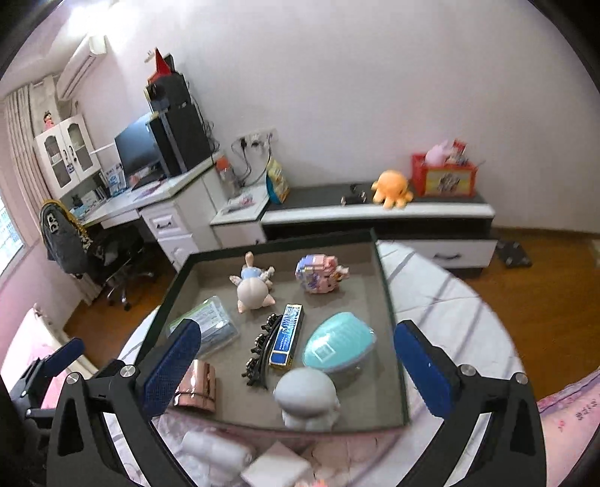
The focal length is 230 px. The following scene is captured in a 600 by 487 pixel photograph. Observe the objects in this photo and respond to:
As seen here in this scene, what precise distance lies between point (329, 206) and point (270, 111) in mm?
631

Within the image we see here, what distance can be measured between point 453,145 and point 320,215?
86.8 cm

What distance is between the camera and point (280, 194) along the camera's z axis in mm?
1247

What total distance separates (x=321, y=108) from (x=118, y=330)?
6.651ft

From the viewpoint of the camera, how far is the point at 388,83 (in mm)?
850

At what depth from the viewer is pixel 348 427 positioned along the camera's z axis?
16.3 cm

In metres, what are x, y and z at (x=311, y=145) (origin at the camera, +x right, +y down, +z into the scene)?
(0.089, -0.619, 1.181)

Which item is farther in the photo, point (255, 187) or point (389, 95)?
point (255, 187)

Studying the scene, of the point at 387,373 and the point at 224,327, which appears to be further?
the point at 224,327

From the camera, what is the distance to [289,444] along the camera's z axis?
161mm

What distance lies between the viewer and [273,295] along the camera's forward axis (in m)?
0.312

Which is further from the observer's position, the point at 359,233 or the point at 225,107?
the point at 225,107

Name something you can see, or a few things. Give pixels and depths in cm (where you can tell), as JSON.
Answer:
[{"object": "white figurine", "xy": [308, 397], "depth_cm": 14.4}, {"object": "rose-gold box", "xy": [197, 386], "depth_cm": 18.5}, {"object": "white plug adapter", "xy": [216, 455]}, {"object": "teal case", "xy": [339, 347], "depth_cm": 19.5}, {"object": "blue harmonica box", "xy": [287, 339], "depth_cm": 23.7}, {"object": "black hair clip", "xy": [263, 350], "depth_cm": 23.5}]

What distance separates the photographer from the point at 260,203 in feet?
3.979

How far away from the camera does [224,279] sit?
1.160 feet

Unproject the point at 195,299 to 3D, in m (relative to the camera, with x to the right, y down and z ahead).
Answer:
(-0.157, 0.067, 0.336)

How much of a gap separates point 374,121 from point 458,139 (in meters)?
0.500

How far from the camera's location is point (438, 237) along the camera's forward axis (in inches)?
37.14
